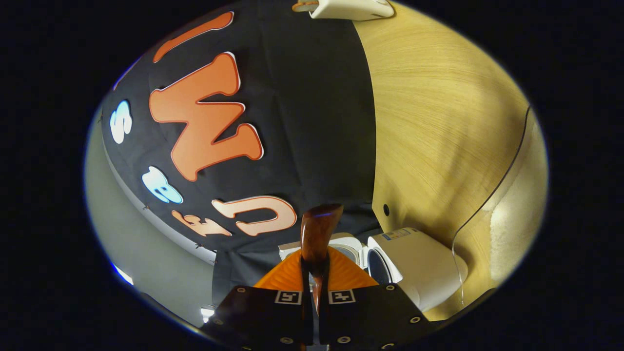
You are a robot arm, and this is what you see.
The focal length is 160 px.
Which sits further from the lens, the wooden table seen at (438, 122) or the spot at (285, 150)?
the spot at (285, 150)
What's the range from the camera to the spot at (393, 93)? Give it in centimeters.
32.6 centimetres
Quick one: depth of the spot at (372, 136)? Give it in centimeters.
49.3 centimetres
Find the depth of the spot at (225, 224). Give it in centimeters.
59.1 centimetres
